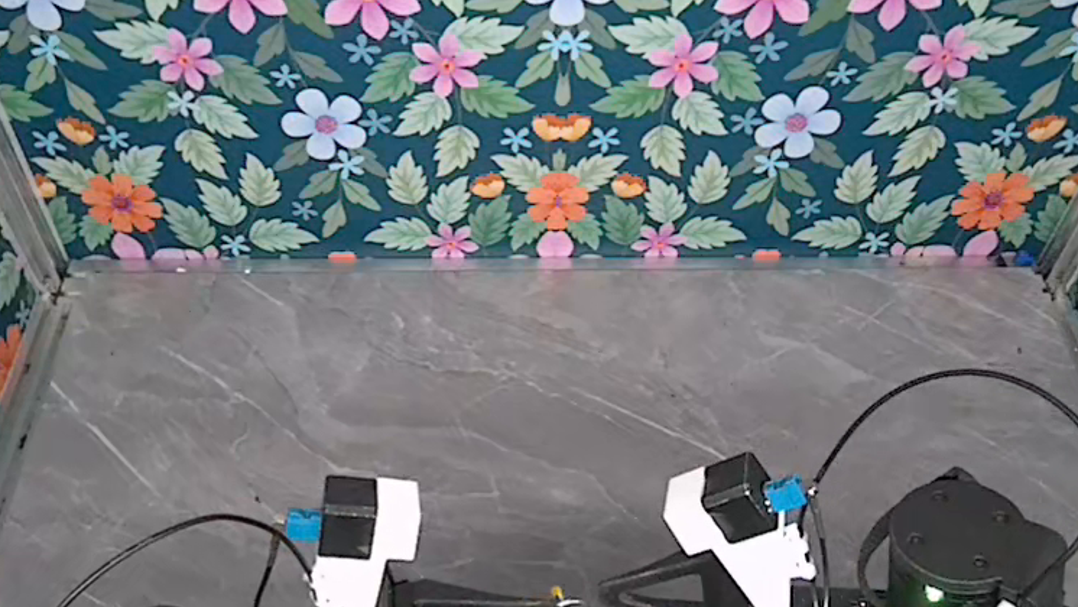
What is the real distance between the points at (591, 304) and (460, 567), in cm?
36.3
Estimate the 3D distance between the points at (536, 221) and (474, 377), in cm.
21.7
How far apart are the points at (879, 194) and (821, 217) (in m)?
0.067
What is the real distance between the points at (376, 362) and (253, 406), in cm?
13.8
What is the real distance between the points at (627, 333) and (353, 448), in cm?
32.8
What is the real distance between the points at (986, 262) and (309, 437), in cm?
82.5
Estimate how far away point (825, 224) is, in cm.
123.5
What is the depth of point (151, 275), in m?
1.247
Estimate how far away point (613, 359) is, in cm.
115.0
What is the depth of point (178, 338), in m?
1.181
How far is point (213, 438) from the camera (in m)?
1.082
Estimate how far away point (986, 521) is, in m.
0.468
